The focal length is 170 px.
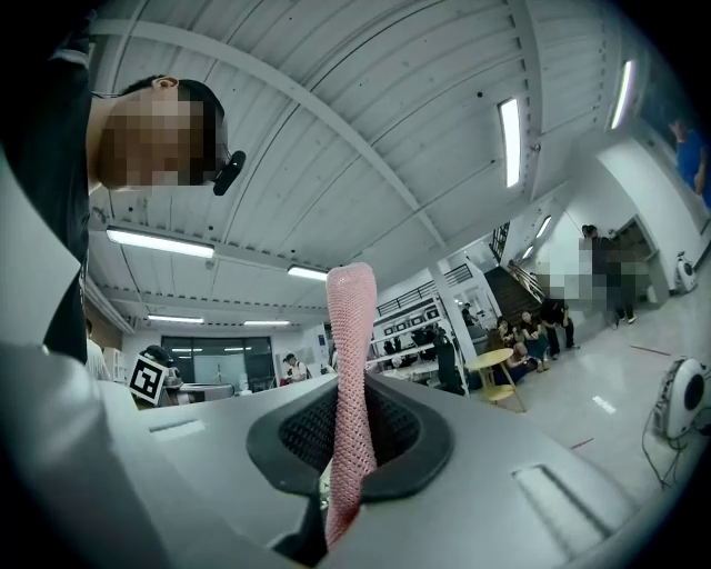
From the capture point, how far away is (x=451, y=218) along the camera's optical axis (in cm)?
255.0

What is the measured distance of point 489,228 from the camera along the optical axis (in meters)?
2.604

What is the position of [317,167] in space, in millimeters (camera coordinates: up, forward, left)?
(1174, 1404, 367)

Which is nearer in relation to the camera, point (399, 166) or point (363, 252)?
point (399, 166)

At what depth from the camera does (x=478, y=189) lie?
2006 millimetres

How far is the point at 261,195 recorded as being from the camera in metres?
1.478

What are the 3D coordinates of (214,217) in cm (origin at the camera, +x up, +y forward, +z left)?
(79.1, 146.9, 156.1)

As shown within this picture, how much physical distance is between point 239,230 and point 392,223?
212.3cm

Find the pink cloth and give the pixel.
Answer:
(350,332)

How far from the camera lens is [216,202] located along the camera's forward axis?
1.337 m

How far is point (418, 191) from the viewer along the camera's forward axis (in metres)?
1.934

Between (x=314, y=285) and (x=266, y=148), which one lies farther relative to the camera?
(x=314, y=285)

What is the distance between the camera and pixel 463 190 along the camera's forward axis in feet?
6.574

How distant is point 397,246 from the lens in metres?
3.035

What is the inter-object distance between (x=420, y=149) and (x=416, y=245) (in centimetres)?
191.2

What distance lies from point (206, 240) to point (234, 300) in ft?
6.264

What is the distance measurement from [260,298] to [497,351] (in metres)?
4.280

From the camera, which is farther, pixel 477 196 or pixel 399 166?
pixel 477 196
